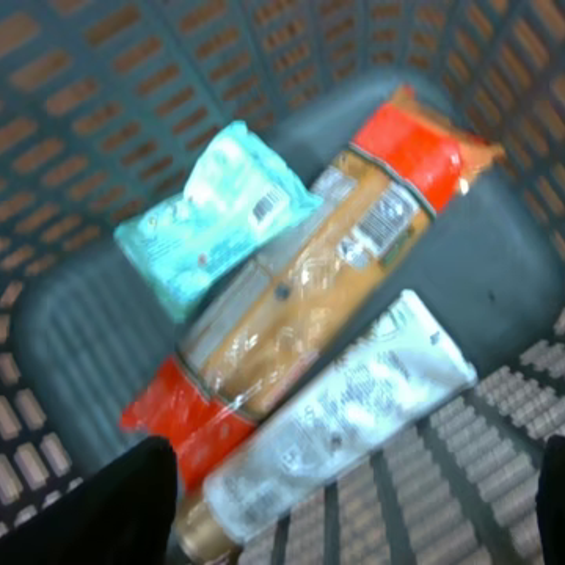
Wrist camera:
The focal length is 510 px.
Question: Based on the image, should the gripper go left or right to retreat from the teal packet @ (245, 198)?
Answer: right

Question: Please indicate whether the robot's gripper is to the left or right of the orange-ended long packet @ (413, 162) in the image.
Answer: left

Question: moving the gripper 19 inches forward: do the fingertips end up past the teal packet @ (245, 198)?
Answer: yes

